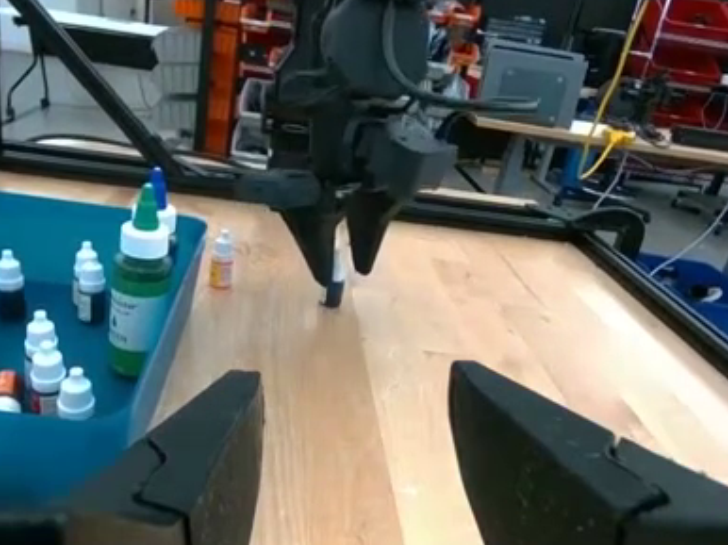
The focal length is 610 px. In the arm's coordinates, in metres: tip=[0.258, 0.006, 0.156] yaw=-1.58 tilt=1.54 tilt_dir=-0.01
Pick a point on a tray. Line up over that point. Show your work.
Tray: at (174, 312)
Spot straight below the gripper: below the image
Gap right in the image ≈ -0.070 m
Gap up in the image ≈ 0.215 m
Image right, in the arm's axes = (cos(yaw), sin(yaw)) = (cos(-1.58), sin(-1.58)) = (-0.009, -1.000)
Image up, in the arm's axes = (-sin(yaw), cos(yaw)) = (1.000, -0.009)
Move = gap right * image right + gap up * image up = -0.070 * (-0.009, -1.000) + 0.215 * (1.000, -0.009) = (0.216, 0.068) m
Goal = tip + move = (0.258, 0.006) + (0.216, 0.068) = (0.474, 0.074) m
Length of the move = sqrt(0.216^2 + 0.068^2) = 0.226 m
Lined up already (within 0.02 m)? 0.226 >= 0.02, so no
